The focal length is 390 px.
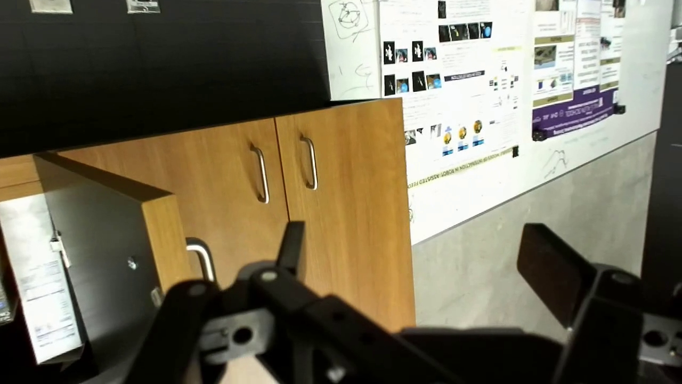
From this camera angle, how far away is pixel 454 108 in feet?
5.331

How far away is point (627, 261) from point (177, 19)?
3.371 meters

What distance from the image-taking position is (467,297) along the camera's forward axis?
1.849 meters

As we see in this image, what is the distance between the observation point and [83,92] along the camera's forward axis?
2.718ft

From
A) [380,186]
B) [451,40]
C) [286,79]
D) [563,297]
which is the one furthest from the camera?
[451,40]

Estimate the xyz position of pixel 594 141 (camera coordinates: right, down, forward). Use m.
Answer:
(1.533, -0.315, 2.380)

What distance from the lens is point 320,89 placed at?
3.760 feet

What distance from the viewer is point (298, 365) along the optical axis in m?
0.096

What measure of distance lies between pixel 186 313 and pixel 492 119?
1866 mm

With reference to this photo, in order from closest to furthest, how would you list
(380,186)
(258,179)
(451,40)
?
(258,179) → (380,186) → (451,40)

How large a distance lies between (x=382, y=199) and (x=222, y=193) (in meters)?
0.368

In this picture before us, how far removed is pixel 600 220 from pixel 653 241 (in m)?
1.000

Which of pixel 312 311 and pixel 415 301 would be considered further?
pixel 415 301

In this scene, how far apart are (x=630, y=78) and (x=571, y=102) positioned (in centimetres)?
77.4

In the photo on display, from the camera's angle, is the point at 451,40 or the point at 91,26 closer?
the point at 91,26

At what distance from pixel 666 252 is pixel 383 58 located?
309.6 cm

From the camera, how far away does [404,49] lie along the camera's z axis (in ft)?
4.737

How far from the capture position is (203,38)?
948 mm

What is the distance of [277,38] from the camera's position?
1.051 metres

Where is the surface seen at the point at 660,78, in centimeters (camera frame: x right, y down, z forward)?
(231.5, -83.5, 284.9)

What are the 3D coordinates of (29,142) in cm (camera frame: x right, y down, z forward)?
(-63.0, -10.1, 78.8)

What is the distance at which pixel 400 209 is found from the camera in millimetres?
931

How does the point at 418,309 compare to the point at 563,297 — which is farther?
the point at 418,309
